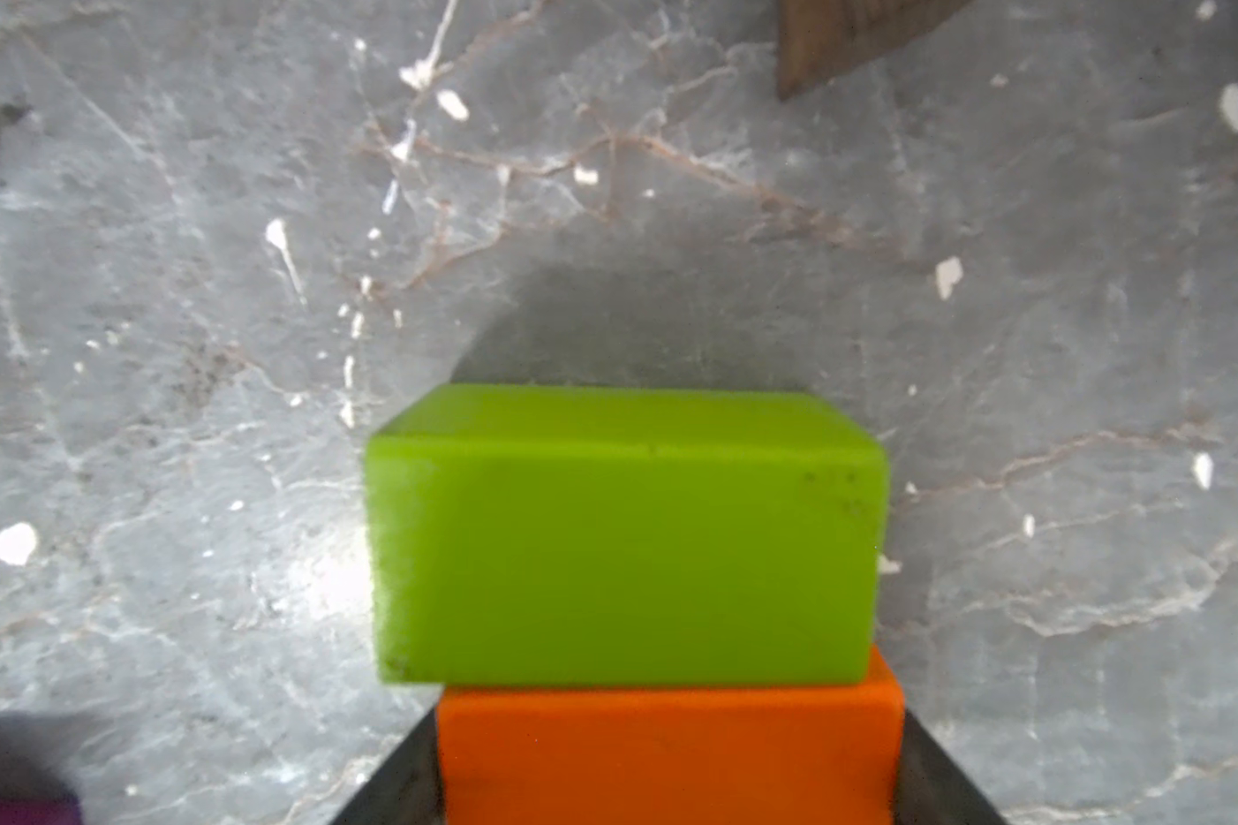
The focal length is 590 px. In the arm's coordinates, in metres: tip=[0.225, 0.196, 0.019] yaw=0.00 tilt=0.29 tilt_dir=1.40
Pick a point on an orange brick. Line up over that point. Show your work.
Orange brick: at (606, 790)
Spot straight below the gripper: (682, 719)
Error right in the image ≈ -0.010 m
Error up in the image ≈ 0.009 m (measured parallel to the ground, though from here the point appears below the landing spot)
Image right, in the arm's axes = (cos(yaw), sin(yaw)) = (cos(0.00), sin(0.00)) = (1.000, 0.000)
Image up, in the arm's axes = (-sin(yaw), cos(yaw)) = (0.000, 1.000)
Move = error right × image right + error up × image up = -0.010 × (1.000, 0.000) + 0.009 × (0.000, 1.000) = (-0.010, 0.009) m
Target = tip + move = (0.225, 0.196) + (-0.010, 0.009) = (0.215, 0.205) m
Length of the move = √((-0.010)² + 0.009²) = 0.013 m
Lined up already (within 0.02 m)? 0.013 < 0.02, so yes
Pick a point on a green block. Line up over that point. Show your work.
Green block: at (606, 536)
Spot straight below the gripper: (682, 719)
Error right in the image ≈ -0.010 m
Error up in the image ≈ 0.039 m
Image right, in the arm's axes = (cos(yaw), sin(yaw)) = (cos(0.00), sin(0.00)) = (1.000, 0.000)
Image up, in the arm's axes = (-sin(yaw), cos(yaw)) = (0.000, 1.000)
Move = error right × image right + error up × image up = -0.010 × (1.000, 0.000) + 0.039 × (0.000, 1.000) = (-0.010, 0.039) m
Target = tip + move = (0.225, 0.196) + (-0.010, 0.039) = (0.215, 0.235) m
Length of the move = √((-0.010)² + 0.039²) = 0.040 m
Lined up already (within 0.02 m)? 0.040 ≥ 0.02, so no
